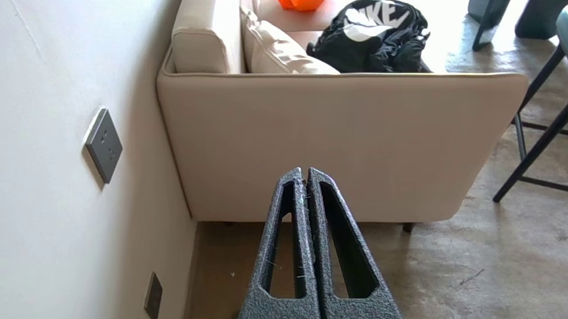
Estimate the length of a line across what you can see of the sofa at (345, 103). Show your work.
True size ≈ 82.7 cm
Edges: (160, 103), (519, 104)
Apparent size = sqrt((519 - 160)^2 + (104 - 103)^2) = 359 px
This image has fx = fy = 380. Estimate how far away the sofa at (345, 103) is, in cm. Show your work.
Depth = focal length * true size / apparent size = 380 * 82.7 / 359 = 87.5 cm
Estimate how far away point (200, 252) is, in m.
1.313
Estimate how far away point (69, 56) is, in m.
0.496
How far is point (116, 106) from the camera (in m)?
0.645
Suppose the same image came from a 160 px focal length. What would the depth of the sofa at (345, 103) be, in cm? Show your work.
Depth = focal length * true size / apparent size = 160 * 82.7 / 359 = 36.9 cm
